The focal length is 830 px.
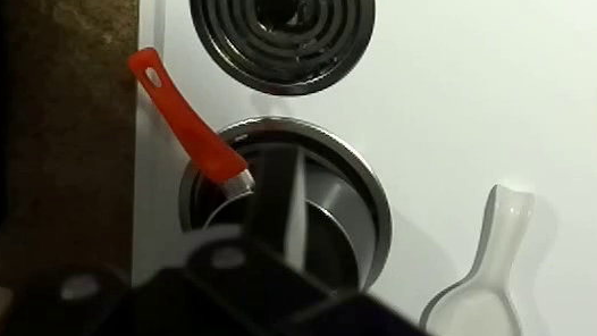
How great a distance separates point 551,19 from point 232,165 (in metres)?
0.321

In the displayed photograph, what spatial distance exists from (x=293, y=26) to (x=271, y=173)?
67.5cm

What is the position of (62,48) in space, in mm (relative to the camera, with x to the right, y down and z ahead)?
(-249, -129, 907)

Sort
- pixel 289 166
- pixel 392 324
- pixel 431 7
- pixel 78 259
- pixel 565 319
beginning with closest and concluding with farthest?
pixel 392 324 < pixel 289 166 < pixel 431 7 < pixel 565 319 < pixel 78 259

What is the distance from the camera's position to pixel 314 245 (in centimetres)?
80.3

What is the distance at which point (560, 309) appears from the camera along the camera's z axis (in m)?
0.846

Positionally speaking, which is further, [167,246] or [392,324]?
[167,246]

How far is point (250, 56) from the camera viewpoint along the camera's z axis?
827mm

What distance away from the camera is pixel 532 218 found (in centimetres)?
81.4

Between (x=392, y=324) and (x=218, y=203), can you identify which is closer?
(x=392, y=324)

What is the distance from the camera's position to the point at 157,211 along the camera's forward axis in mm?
918

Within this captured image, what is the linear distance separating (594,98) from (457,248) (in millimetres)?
207

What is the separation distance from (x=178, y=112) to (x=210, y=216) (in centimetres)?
11.0

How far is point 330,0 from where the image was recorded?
30.87 inches

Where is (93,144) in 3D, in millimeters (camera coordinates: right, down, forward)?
(-223, -27, 941)

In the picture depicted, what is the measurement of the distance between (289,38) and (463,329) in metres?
0.349

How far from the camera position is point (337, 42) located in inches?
31.41

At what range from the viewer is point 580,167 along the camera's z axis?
781mm

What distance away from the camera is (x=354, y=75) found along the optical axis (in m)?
0.807

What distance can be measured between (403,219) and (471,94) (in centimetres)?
15.2

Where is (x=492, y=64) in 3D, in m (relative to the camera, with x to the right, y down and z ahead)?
(0.182, -0.098, 0.766)

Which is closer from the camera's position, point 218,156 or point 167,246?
point 218,156

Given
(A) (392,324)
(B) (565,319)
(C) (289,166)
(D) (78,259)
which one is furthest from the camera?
(D) (78,259)
